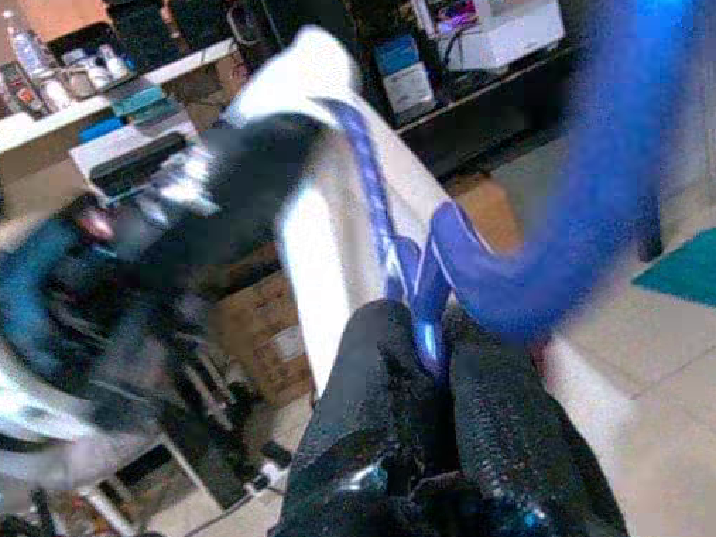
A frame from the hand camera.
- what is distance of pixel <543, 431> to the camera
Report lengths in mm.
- around 61 millimeters
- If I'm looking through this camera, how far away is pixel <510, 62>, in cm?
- around 119.3 centimeters
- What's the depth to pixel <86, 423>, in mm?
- around 170 millimeters
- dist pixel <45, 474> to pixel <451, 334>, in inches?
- around 6.6 inches
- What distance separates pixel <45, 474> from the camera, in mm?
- around 185 millimeters
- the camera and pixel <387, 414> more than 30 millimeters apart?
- yep
